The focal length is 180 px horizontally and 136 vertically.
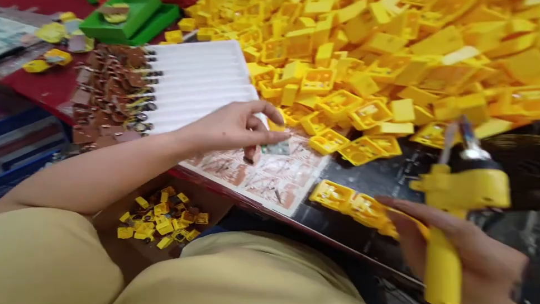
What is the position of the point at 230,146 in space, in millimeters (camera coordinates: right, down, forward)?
(-40, -8, 178)

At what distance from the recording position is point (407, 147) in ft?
1.250

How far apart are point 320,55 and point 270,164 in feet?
0.843

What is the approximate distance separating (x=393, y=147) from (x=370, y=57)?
0.207 m

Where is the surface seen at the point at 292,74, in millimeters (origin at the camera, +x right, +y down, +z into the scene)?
(31, -172, 338)

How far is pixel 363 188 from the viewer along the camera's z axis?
1.060 ft

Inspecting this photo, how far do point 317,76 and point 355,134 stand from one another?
0.146 meters

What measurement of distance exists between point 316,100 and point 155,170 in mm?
292

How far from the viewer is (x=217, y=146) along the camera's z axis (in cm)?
17.1

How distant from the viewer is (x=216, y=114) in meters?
0.173

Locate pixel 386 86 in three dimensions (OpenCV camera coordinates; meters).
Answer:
(0.180, -0.140, 0.375)

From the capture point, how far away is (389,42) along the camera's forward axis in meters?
0.344

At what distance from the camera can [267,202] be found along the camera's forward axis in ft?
0.920

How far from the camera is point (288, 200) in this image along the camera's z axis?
0.288 meters

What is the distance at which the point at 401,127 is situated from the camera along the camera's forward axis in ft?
1.116

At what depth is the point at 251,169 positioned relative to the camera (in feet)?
1.003

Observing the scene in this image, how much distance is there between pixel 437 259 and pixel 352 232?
0.110 meters

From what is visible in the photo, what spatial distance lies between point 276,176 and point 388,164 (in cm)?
18.1
